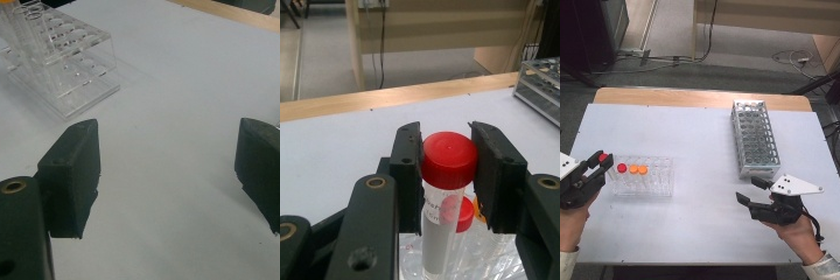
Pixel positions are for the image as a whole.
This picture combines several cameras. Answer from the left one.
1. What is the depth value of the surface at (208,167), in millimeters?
228 mm
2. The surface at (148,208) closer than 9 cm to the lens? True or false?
false
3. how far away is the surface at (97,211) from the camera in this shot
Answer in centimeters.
21 cm
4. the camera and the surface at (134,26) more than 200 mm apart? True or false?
true
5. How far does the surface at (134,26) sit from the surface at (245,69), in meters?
0.21 m
